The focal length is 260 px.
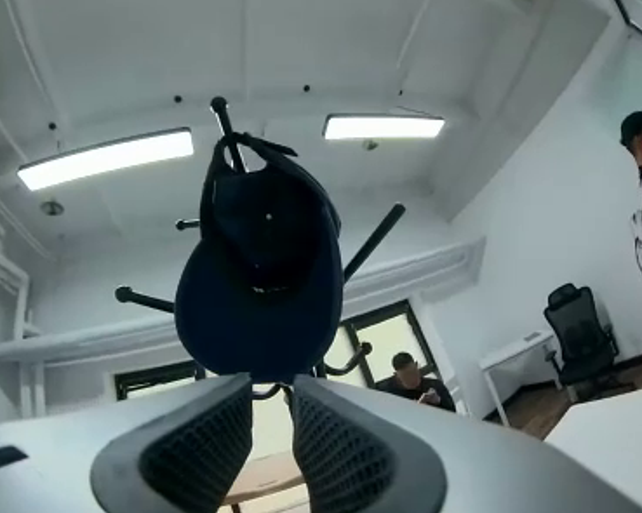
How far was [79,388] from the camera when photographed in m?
1.792

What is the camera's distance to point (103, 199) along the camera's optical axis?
1.997 metres

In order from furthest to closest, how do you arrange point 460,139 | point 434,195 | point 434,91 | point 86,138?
1. point 434,195
2. point 460,139
3. point 434,91
4. point 86,138

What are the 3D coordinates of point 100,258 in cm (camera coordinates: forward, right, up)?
(223.9, -238.4, -2.4)

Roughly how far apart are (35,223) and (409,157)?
4.438 metres

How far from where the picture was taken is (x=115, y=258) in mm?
2299

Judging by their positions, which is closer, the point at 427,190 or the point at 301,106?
the point at 301,106

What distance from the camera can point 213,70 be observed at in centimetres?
165.6

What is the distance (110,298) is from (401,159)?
371.3 cm

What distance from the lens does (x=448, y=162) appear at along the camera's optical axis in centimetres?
342.9

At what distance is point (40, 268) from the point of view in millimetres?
1935

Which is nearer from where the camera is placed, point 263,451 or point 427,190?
point 263,451

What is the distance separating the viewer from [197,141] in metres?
2.007

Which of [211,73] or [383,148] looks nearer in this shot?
[211,73]

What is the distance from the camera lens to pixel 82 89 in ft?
4.083

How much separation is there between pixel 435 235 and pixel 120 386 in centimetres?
420.1

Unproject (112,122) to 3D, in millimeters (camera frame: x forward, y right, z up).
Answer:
(1570, -1654, 1112)

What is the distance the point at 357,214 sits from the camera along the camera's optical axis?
3245 millimetres

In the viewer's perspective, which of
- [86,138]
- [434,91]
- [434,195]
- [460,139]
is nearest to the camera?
[86,138]

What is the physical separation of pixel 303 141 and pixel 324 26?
104.3 centimetres

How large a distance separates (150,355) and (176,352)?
0.283 metres

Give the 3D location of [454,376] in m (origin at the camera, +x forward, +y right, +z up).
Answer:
(2.820, 1.588, -1.376)

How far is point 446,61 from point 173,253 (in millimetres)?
3542
